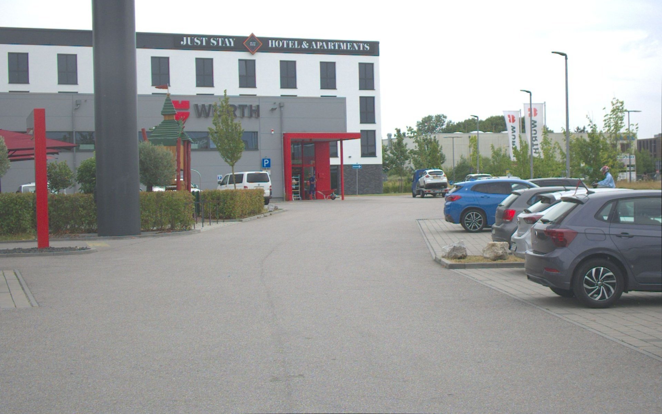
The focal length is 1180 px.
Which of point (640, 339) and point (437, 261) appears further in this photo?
point (437, 261)

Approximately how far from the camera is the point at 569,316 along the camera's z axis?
14.0 metres

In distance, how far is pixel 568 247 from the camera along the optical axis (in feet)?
48.0

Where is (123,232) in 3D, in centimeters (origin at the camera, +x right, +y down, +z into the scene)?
(-576, 82, 3324)

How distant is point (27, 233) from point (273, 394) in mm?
25172

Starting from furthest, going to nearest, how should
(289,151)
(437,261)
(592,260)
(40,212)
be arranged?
(289,151)
(40,212)
(437,261)
(592,260)

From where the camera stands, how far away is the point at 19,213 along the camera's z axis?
1304 inches

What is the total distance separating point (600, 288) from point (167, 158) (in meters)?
29.1

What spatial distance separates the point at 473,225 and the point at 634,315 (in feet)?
66.0

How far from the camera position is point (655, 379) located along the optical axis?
9449 mm

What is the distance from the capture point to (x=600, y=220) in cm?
1466

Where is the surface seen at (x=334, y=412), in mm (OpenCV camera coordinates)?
(39, 1434, 8160)

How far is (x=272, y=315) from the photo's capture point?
47.6ft

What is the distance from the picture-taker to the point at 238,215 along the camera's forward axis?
44169mm

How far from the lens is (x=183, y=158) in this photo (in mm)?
42844

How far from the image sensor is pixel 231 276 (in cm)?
2035

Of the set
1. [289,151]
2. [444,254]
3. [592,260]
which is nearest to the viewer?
[592,260]

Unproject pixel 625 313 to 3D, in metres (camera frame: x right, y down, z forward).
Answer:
(3.60, 1.33, 14.30)

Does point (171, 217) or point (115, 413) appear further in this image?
point (171, 217)

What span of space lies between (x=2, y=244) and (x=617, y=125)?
37.9 meters

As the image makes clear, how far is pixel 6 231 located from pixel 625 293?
2204 centimetres

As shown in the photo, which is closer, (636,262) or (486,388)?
(486,388)

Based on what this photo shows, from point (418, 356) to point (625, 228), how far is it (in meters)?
4.86
